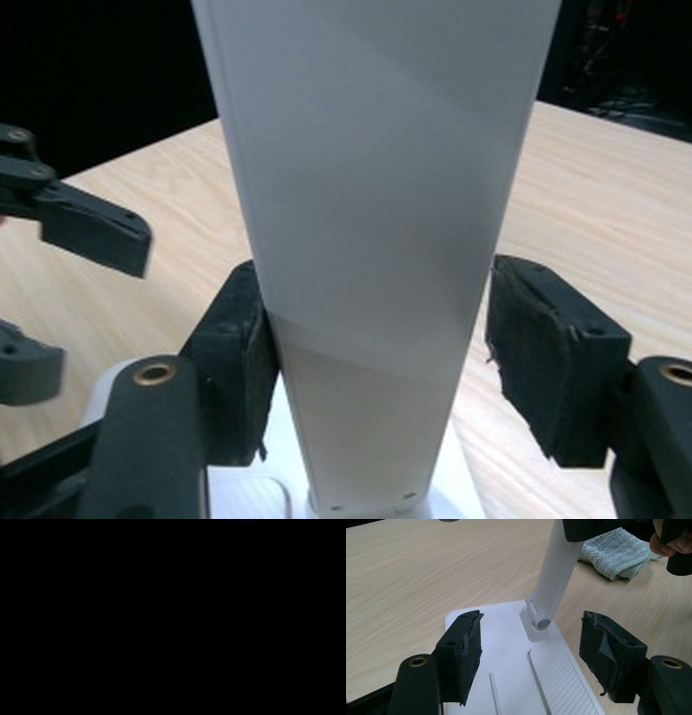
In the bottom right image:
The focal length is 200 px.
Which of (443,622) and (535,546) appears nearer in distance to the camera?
(443,622)

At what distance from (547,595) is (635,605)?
0.179 meters

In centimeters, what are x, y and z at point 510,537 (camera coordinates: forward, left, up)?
(41.7, 1.7, 16.7)

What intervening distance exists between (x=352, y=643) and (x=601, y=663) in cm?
24.3

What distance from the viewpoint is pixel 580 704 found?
0.184 meters

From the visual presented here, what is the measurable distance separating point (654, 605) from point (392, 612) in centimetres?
36.3

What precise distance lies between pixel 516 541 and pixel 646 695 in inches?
15.24

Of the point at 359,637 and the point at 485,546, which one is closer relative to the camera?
the point at 359,637

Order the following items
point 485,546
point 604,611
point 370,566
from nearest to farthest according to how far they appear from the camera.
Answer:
1. point 604,611
2. point 370,566
3. point 485,546

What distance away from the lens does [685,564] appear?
0.203 meters

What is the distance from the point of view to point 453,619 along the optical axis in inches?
9.45

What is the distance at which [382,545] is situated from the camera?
35.4 centimetres

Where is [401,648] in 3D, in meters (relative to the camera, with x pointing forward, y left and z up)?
(0.208, 0.125, -0.034)

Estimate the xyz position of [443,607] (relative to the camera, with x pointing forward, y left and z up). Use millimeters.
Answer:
(256, 97, 13)

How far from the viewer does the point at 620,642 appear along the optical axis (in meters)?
0.074

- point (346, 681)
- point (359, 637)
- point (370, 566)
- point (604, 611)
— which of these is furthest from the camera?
point (370, 566)

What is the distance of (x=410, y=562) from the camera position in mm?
321

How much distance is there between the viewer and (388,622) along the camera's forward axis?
0.755ft

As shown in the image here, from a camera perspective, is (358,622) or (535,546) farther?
(535,546)

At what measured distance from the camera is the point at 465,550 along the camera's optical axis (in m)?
0.364

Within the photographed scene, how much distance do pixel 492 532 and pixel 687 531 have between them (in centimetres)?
34.3

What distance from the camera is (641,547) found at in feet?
1.050

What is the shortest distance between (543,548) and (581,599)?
0.513 ft
